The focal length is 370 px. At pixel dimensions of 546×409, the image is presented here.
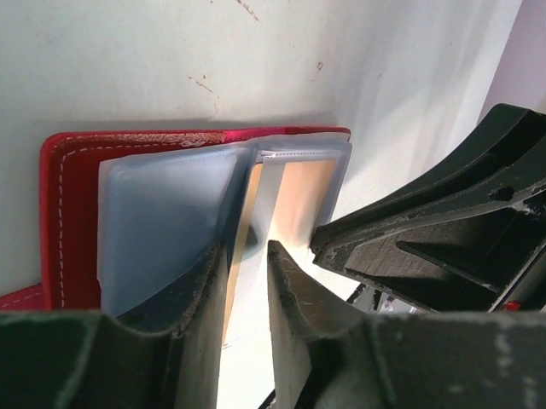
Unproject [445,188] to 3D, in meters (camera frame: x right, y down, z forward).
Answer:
(0.083, -0.008, 0.182)

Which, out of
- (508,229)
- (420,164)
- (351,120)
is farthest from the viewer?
(420,164)

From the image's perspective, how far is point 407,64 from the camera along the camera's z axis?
25.3cm

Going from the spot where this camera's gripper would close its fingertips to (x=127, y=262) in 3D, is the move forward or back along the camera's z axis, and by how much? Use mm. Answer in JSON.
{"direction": "back", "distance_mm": 47}

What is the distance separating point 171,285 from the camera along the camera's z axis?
0.095 metres

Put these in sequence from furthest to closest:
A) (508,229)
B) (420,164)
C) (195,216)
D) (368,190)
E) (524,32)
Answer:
(524,32)
(420,164)
(368,190)
(508,229)
(195,216)

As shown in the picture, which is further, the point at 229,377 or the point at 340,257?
the point at 229,377

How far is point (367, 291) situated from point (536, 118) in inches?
10.93

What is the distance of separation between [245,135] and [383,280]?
96 millimetres

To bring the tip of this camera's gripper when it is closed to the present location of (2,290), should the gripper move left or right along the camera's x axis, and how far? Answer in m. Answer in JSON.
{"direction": "left", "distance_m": 0.056}

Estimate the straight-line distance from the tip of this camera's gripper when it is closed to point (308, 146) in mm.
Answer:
52

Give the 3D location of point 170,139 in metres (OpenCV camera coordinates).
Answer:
(-0.031, -0.020, 0.108)

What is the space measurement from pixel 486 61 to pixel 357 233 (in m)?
0.437

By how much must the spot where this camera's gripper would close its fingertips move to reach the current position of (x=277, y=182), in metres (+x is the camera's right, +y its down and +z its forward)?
(0.013, -0.027, 0.002)

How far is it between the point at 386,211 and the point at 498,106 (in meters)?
0.082

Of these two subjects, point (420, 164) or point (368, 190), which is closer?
point (368, 190)

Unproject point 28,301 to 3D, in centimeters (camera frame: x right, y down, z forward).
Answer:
(-6.3, 2.5, 9.0)

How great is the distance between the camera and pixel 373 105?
233mm

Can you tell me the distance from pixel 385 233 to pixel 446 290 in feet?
0.158

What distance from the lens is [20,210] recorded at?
82mm

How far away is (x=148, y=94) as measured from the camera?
9.9cm

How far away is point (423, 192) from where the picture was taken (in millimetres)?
181

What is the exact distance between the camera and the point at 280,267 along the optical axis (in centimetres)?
11.1

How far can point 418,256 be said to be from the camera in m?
0.174

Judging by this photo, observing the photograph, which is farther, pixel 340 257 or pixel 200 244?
pixel 340 257

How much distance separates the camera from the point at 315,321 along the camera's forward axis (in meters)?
0.073

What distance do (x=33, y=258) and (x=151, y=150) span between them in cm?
4.2
